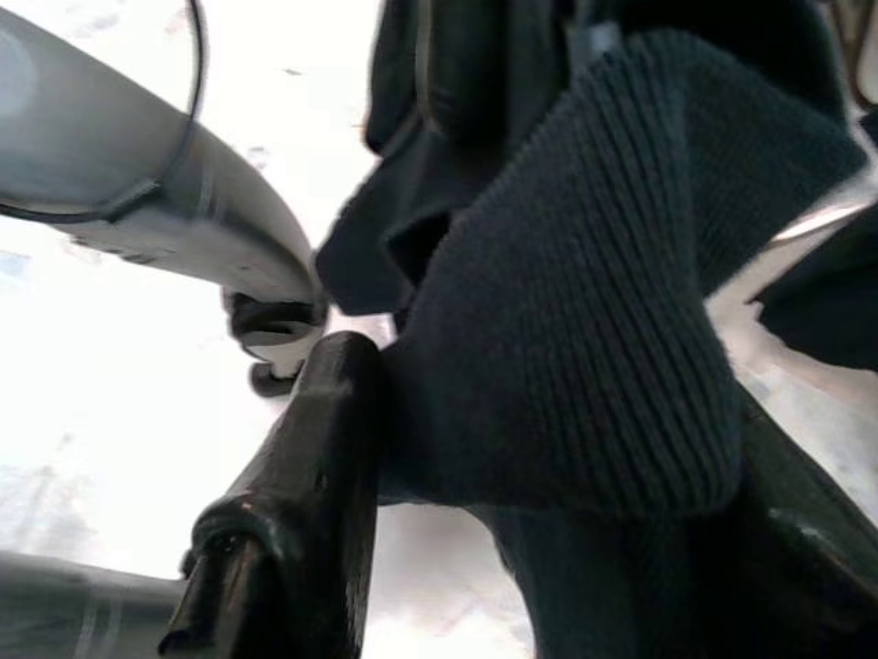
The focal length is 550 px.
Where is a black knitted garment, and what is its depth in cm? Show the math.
Location: (563, 376)
Opposite edges: (529, 506), (708, 44)
Size in the image = sqrt((708 - 529)^2 + (506 - 44)^2) = 495 px
Physical size: about 5.3 cm
Distance from the camera = focal length * physical size / size in the image = 550 * 5.3 / 495 = 5.9 cm
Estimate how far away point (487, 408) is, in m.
0.065
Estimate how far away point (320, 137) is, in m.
0.904
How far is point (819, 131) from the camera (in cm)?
6.2
